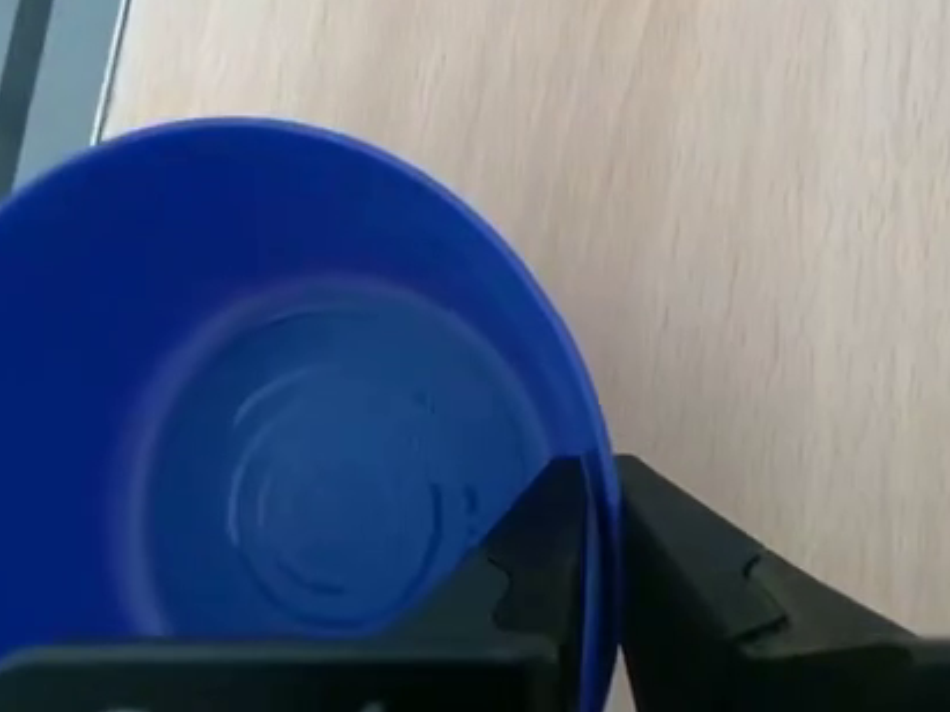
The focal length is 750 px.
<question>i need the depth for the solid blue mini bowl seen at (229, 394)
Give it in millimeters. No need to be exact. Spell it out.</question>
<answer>One hundred forty-one millimetres</answer>
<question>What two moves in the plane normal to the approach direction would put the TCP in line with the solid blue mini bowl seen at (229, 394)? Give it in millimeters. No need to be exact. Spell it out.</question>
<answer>Left: sixty-seven millimetres / up: three millimetres</answer>
